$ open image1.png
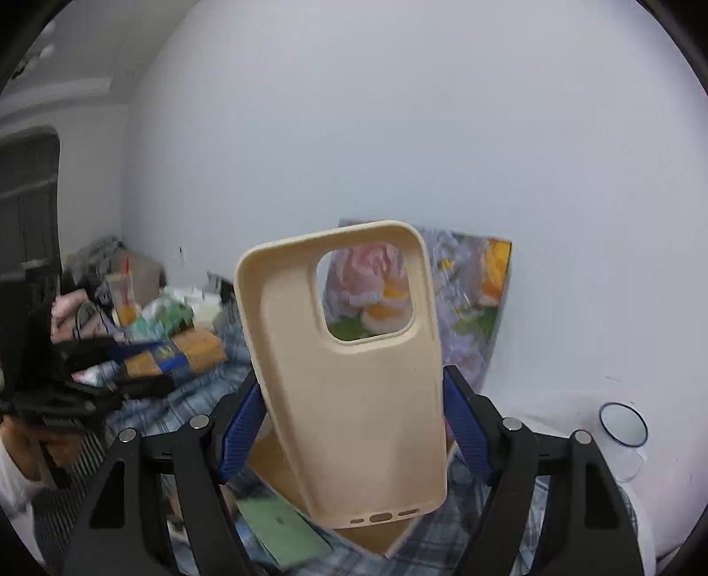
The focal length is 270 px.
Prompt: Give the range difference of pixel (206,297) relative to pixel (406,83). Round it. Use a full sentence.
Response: The range offset of pixel (206,297) beyond pixel (406,83) is 10 in.

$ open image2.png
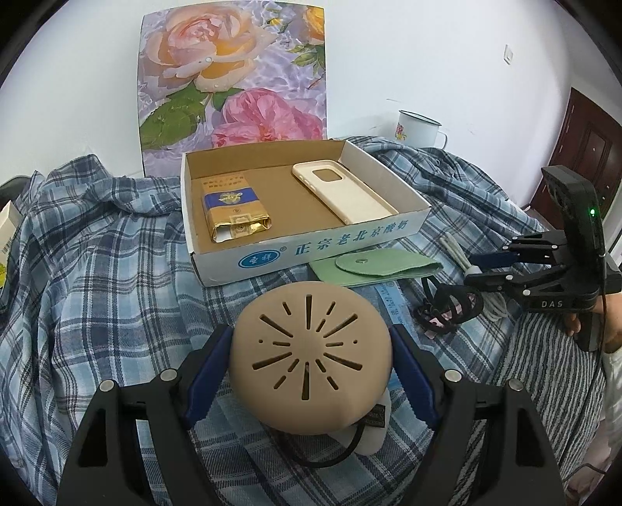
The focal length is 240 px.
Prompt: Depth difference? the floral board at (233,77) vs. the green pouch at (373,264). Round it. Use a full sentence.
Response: Compared with the green pouch at (373,264), the floral board at (233,77) is farther from the lens by 3 in.

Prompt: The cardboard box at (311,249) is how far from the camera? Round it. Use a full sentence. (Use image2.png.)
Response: The distance between the lens and the cardboard box at (311,249) is 8 in.

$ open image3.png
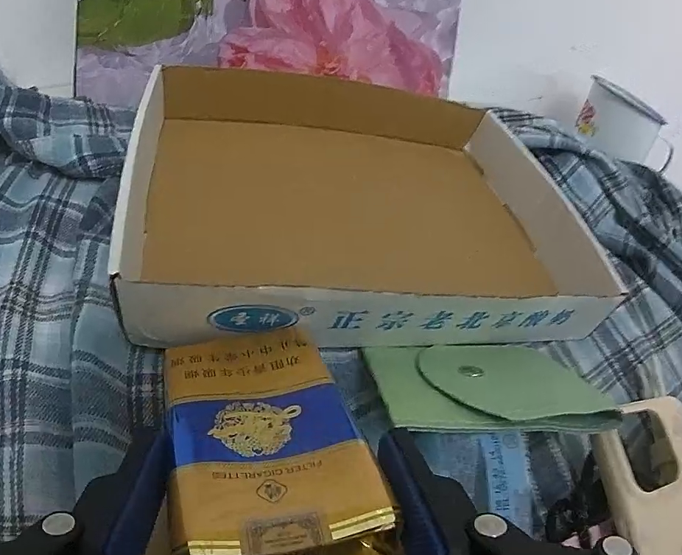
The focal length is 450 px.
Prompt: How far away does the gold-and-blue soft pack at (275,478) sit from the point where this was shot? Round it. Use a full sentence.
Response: The photo places the gold-and-blue soft pack at (275,478) at a depth of 4 in.

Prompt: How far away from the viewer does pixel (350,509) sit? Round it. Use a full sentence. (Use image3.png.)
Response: Along the camera's viewing axis, pixel (350,509) is 4 in out.

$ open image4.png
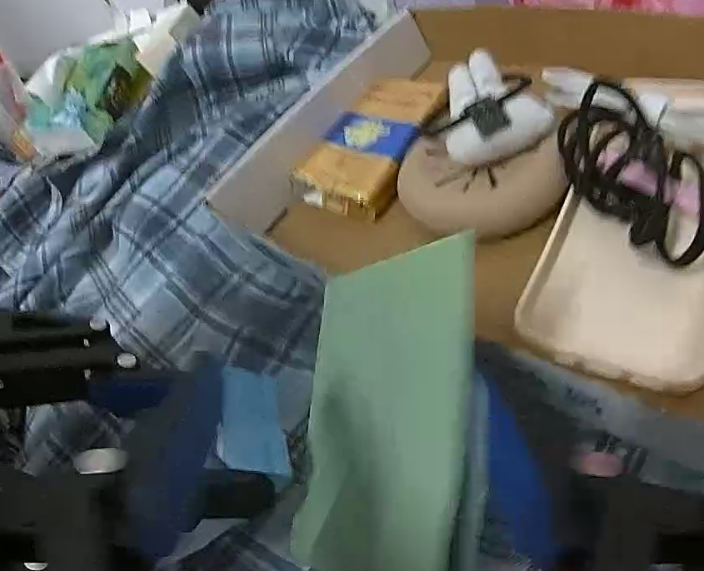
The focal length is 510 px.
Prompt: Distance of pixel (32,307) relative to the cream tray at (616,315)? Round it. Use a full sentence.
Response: The vector from the cream tray at (616,315) to pixel (32,307) has a length of 14 in.

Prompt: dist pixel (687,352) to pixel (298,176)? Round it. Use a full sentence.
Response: The straight-line distance between pixel (687,352) and pixel (298,176) is 8 in.

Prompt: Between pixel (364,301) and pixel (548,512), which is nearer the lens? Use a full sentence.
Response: Checking pixel (548,512) against pixel (364,301), the one with less depth is pixel (548,512).

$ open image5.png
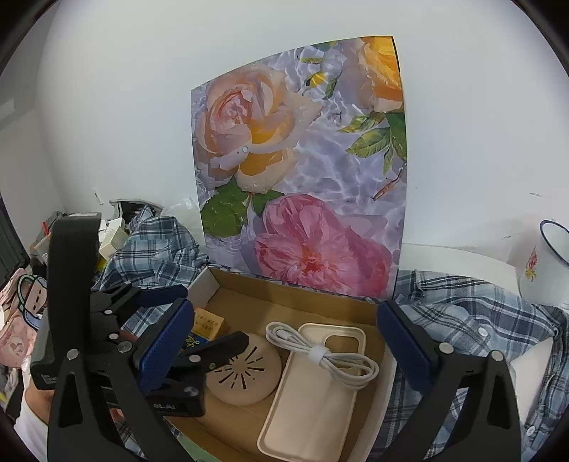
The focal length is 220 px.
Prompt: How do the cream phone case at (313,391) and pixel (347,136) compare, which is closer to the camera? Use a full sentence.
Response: For the cream phone case at (313,391) versus pixel (347,136), closer to the camera is the cream phone case at (313,391).

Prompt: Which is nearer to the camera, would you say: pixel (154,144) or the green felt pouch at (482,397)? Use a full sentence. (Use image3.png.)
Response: Between the green felt pouch at (482,397) and pixel (154,144), the nearer to the camera turns out to be the green felt pouch at (482,397).

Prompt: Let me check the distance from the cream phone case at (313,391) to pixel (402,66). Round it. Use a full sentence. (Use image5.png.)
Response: The actual distance between the cream phone case at (313,391) and pixel (402,66) is close to 14 in.

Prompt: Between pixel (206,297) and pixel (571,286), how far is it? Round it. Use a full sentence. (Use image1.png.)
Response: The distance separating pixel (571,286) and pixel (206,297) is roughly 30 in.

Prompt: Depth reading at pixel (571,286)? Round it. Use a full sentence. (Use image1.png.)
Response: Pixel (571,286) lies at roughly 12 in from the camera.

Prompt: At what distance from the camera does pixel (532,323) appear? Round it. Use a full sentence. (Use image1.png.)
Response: The distance between the lens and pixel (532,323) is 14 in.

